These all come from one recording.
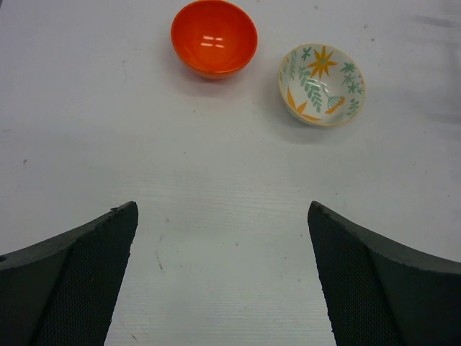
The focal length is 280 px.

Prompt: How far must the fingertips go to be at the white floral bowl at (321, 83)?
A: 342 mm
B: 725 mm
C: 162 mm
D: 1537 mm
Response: A: 342 mm

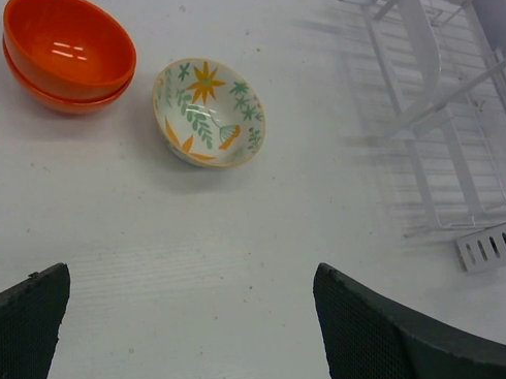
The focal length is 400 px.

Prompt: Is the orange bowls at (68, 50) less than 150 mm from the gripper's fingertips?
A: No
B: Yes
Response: A: No

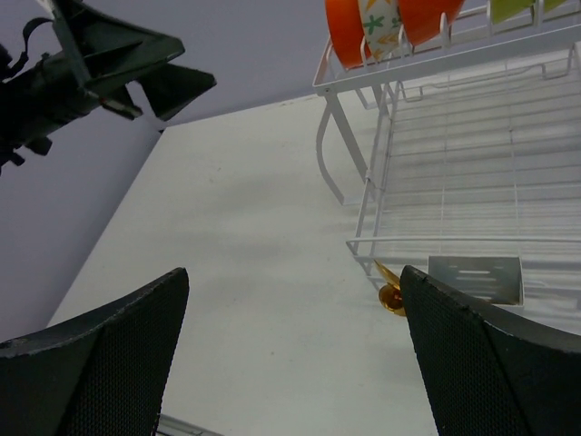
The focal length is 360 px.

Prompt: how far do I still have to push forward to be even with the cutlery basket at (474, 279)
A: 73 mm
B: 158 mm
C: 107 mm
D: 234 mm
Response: C: 107 mm

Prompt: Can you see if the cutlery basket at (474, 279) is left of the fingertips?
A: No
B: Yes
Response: A: No

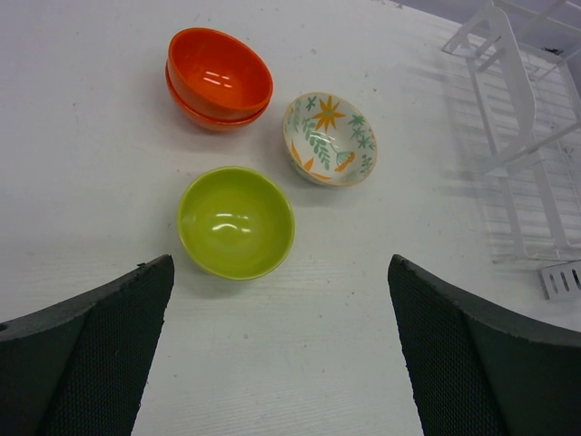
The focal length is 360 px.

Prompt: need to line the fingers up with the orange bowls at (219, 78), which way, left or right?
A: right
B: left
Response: B: left

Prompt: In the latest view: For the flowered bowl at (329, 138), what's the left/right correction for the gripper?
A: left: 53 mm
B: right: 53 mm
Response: B: right: 53 mm

